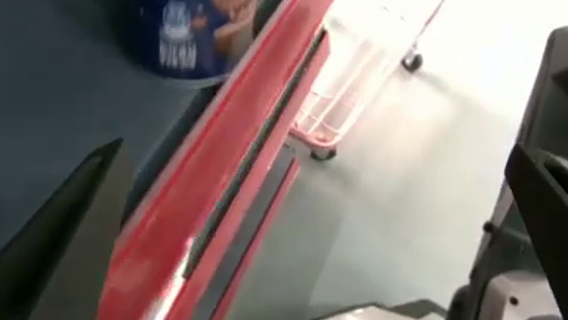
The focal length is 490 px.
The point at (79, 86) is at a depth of 21cm.
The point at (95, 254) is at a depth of 10cm.
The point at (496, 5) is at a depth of 187cm.
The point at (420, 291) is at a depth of 126cm.
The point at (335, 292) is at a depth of 119cm.
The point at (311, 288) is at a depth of 117cm.
